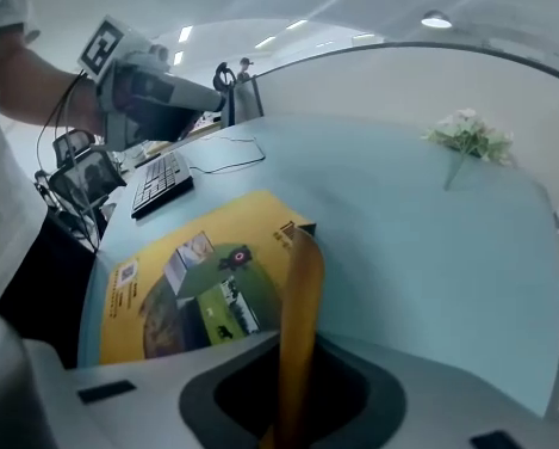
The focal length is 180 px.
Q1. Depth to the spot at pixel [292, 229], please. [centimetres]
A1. Looks like 18.4 cm.

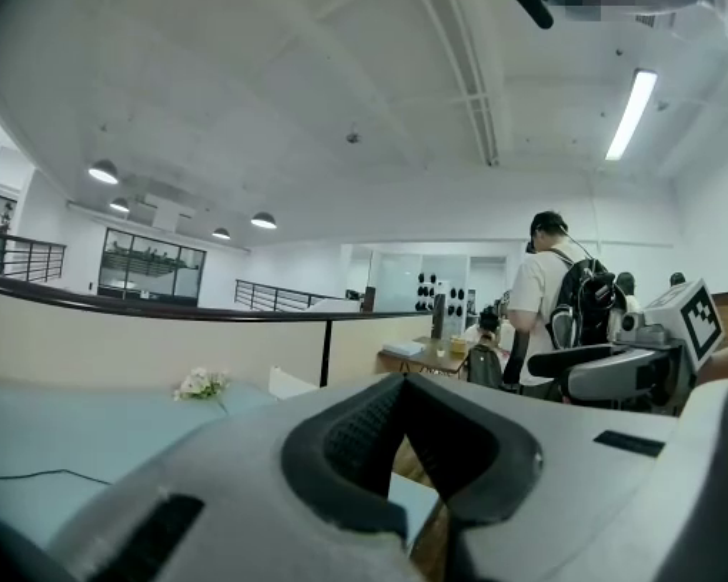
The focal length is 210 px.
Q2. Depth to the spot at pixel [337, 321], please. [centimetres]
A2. Looks like 129.1 cm.

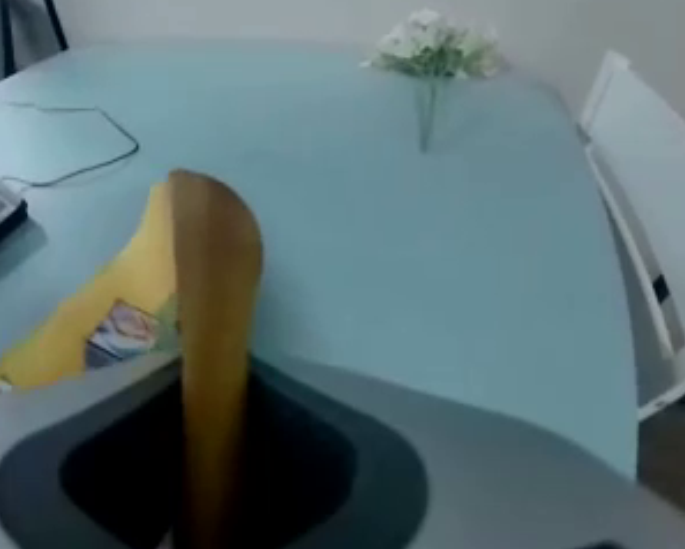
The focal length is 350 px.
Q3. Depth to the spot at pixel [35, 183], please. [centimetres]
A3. Looks like 28.5 cm.

